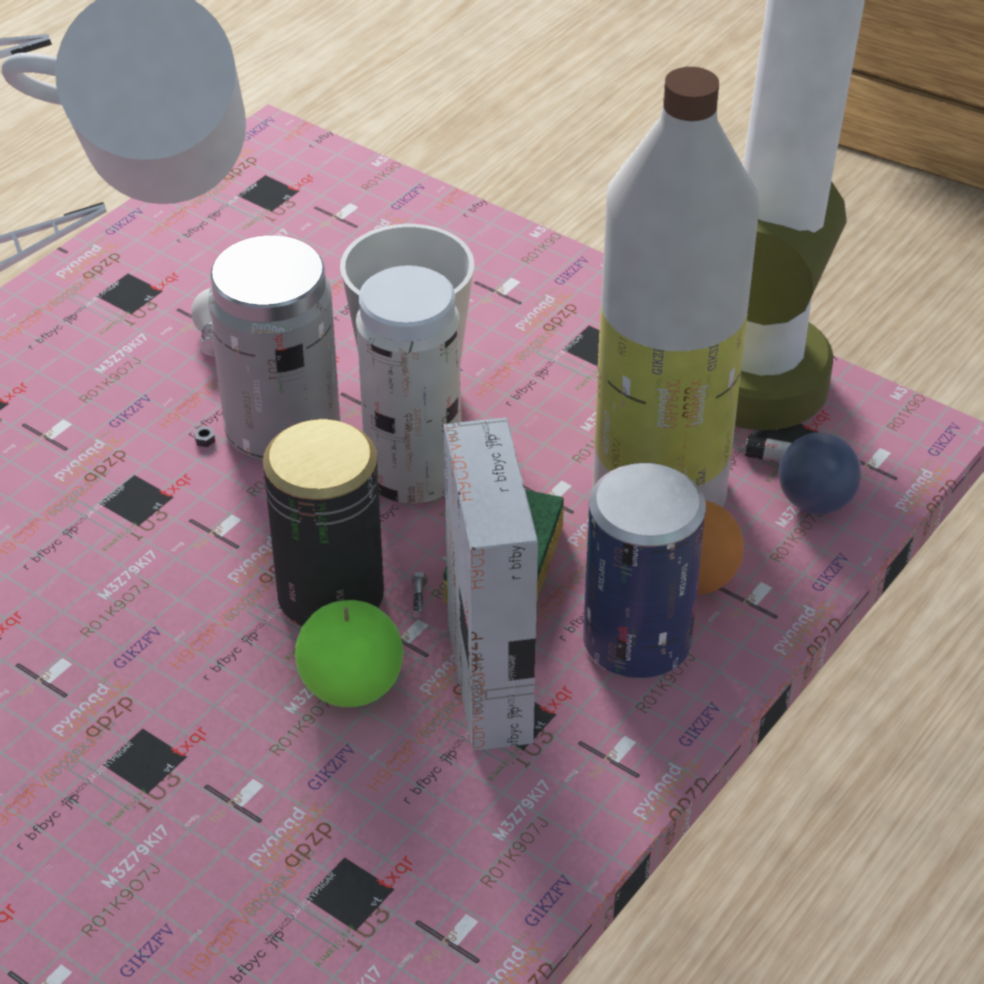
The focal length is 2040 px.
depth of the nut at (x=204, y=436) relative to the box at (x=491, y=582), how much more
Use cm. 29 centimetres
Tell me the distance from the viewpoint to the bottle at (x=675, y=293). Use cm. 117 centimetres
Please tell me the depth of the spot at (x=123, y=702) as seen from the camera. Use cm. 121 centimetres
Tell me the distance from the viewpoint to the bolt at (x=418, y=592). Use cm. 126 centimetres
